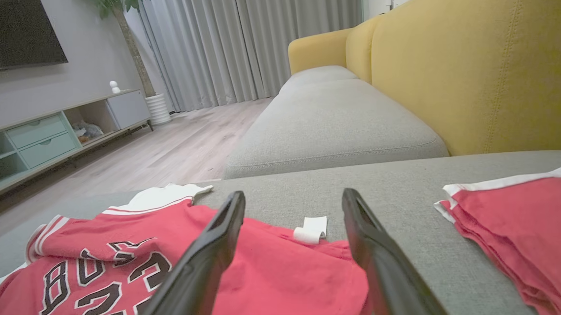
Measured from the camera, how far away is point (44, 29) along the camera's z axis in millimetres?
2129

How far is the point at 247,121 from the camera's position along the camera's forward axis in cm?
251.2

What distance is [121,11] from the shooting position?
283.6 cm

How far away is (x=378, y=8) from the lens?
7.632ft

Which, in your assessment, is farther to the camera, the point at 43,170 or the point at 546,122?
the point at 43,170

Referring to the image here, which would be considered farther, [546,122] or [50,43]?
[50,43]

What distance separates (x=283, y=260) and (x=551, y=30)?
1.774 ft

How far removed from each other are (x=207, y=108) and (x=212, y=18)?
3.956 ft

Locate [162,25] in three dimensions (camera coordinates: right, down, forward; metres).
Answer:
(-1.611, -1.818, 3.479)

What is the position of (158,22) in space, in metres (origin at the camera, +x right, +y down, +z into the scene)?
(-1.663, -1.850, 3.475)

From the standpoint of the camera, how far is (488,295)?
0.15m

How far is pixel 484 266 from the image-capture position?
173mm

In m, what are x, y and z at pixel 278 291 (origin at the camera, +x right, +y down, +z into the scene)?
(-0.002, 0.105, 0.179)

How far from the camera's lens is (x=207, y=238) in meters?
0.08

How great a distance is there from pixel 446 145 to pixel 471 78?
161 millimetres

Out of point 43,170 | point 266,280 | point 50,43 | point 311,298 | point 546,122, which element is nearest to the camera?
point 311,298

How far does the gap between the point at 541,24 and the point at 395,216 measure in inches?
16.42

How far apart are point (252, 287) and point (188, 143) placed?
2120mm

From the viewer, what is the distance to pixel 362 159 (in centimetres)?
53.4

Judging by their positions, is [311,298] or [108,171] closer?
[311,298]

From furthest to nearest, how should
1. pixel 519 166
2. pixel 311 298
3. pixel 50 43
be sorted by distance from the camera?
pixel 50 43, pixel 519 166, pixel 311 298

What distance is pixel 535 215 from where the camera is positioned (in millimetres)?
173

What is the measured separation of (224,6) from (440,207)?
149.29 inches
